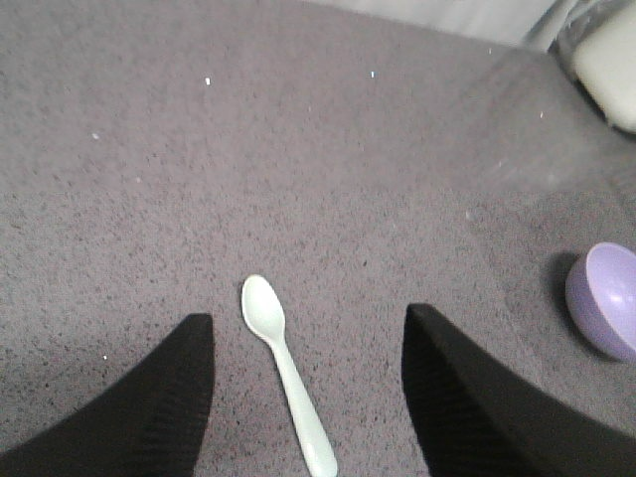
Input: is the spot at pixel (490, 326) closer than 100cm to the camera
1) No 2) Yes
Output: 2)
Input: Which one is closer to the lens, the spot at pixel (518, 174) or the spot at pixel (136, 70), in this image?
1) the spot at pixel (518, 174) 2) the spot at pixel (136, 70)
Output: 2)
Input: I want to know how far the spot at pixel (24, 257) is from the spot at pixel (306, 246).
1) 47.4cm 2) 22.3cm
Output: 2)
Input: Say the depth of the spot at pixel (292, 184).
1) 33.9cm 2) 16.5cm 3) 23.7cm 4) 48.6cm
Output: 4)
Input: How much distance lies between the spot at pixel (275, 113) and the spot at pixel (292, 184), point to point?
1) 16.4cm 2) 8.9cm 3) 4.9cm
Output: 2)
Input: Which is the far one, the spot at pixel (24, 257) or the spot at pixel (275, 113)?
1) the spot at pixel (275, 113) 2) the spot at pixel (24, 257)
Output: 1)
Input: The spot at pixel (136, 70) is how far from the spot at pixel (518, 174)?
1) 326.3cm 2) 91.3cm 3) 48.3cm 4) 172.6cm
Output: 3)
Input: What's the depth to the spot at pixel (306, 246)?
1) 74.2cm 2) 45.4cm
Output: 2)
